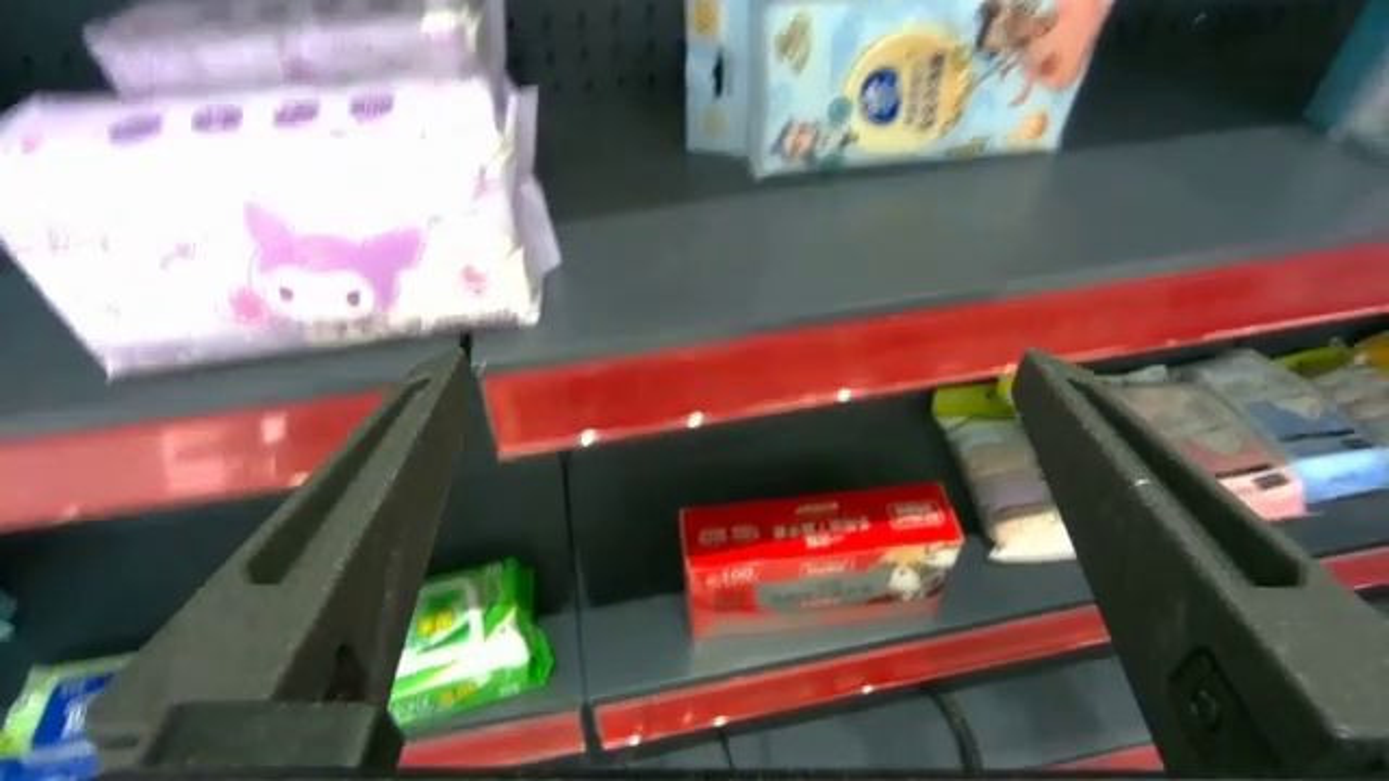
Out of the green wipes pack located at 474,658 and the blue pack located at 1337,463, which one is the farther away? The more distant is the blue pack.
